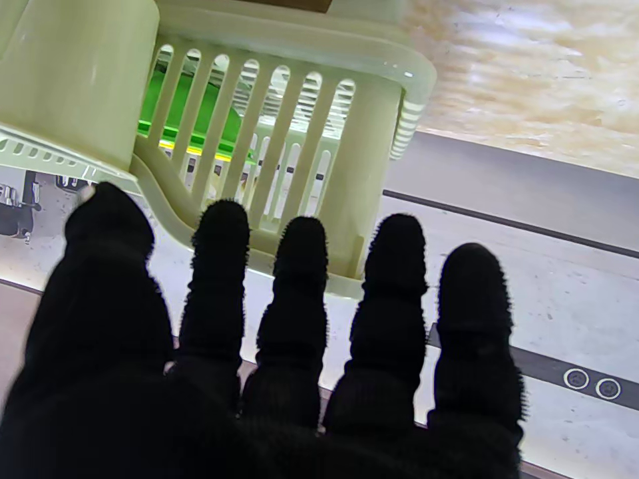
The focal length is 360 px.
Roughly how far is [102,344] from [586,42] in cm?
31.4

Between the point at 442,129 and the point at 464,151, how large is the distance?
2.81 inches

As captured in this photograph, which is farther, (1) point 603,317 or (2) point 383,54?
(1) point 603,317

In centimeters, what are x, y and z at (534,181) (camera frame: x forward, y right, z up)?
(53.4, 29.9, 8.1)

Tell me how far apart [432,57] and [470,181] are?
10.61 inches

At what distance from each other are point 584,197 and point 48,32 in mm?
612

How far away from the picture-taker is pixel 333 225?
8.54 inches

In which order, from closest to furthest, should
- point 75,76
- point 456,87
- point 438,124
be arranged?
point 75,76 → point 456,87 → point 438,124

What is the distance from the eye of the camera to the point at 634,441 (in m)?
0.525

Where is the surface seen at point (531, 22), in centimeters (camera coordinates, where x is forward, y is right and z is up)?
(24.0, 13.2, 13.6)

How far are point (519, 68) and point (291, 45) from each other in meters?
0.189

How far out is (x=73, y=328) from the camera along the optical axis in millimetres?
61

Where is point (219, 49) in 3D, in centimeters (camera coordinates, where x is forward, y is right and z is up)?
(23.3, -6.5, 12.3)

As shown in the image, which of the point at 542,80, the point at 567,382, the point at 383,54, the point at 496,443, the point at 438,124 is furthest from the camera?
the point at 567,382

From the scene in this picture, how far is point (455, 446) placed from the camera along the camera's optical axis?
82mm

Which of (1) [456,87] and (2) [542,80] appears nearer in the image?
(2) [542,80]

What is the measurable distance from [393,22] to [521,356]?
0.497 metres

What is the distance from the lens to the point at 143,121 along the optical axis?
0.246 metres

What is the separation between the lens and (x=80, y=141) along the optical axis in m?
0.179

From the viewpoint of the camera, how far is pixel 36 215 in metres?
0.638

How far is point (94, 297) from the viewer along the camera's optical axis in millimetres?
64

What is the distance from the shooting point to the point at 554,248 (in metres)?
0.532

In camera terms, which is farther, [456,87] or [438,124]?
[438,124]
